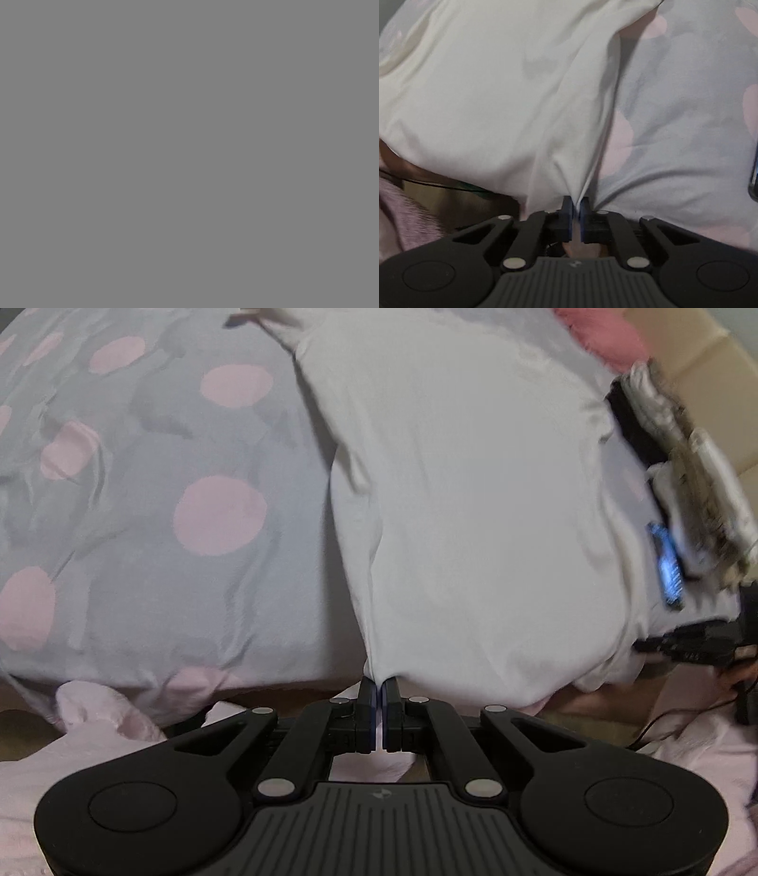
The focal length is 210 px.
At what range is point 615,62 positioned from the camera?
16.6cm

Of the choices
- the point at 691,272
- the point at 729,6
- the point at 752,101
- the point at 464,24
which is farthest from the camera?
the point at 464,24

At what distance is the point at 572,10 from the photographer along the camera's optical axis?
221 millimetres

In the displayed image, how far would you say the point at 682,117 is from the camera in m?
0.16

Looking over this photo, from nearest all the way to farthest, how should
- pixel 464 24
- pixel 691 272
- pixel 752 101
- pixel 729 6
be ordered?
1. pixel 691 272
2. pixel 752 101
3. pixel 729 6
4. pixel 464 24

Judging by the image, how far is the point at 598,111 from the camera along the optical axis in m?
0.15

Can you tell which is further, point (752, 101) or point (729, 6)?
point (729, 6)

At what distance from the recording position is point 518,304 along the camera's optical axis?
0.04m

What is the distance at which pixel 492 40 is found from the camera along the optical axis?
0.756ft

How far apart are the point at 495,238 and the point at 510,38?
23.2 cm

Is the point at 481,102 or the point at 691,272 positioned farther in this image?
the point at 481,102

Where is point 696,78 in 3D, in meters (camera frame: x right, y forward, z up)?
(0.121, 0.165, 0.071)

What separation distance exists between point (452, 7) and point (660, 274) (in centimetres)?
50.3

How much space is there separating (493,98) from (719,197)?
233mm

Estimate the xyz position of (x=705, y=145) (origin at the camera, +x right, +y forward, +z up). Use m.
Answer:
(0.115, 0.151, 0.007)

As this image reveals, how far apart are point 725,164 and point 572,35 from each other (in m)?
0.20

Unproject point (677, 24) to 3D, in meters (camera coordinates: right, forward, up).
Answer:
(0.122, 0.184, 0.147)

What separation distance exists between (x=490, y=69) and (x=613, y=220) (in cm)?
20.6

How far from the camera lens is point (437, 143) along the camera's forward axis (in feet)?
0.72

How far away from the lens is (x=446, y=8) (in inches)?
12.66

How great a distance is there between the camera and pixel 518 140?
18.9 cm

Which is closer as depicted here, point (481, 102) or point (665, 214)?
point (665, 214)

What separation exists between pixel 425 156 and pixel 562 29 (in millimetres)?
229
